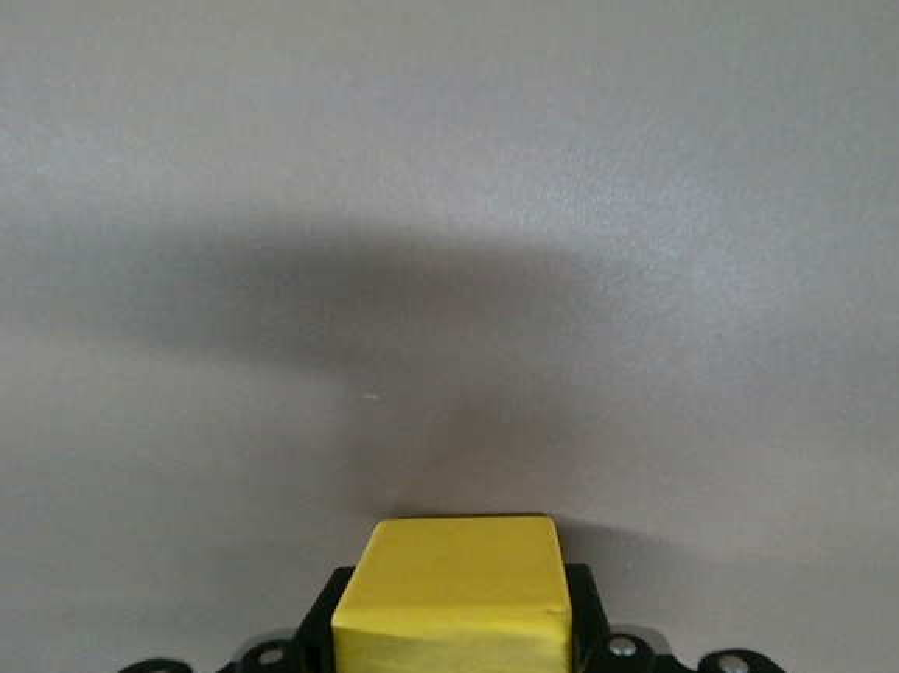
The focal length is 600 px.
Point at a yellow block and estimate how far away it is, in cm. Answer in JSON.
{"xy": [451, 620], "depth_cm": 12.0}
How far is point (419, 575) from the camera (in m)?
0.133
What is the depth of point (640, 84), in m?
0.142
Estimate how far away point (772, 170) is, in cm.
14.6
